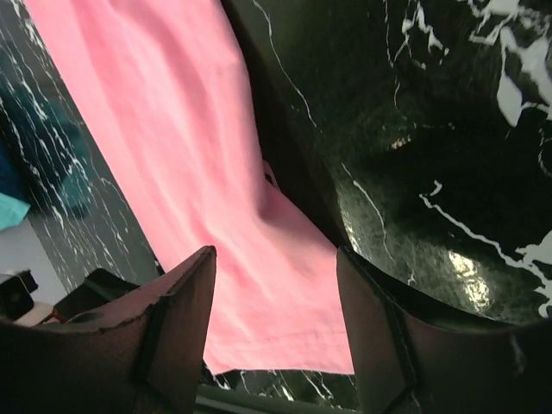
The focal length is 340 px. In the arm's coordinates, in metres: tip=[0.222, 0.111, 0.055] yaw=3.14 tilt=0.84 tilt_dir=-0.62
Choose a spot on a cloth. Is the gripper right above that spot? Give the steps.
Cloth: pixel (153, 72)
Going straight down, the gripper lands at: (331, 221)
Error right in the picture ≈ -0.127 m
Error up in the picture ≈ 0.072 m
Picture right, in the arm's axes = (cos(yaw), sin(yaw)) = (cos(3.14), sin(3.14)) = (-1.000, 0.002)
Picture up, in the arm's axes = (-sin(yaw), cos(yaw)) = (-0.002, -1.000)
Move = error right × picture right + error up × picture up = -0.127 × (-1.000, 0.002) + 0.072 × (-0.002, -1.000) = (0.127, -0.072) m
New position = tip + move = (0.222, 0.111) + (0.127, -0.072) = (0.349, 0.039) m
Distance to move = √(0.127² + (-0.072)²) = 0.146 m
Lined up (within 0.02 m)? 0.146 ≥ 0.02, so no
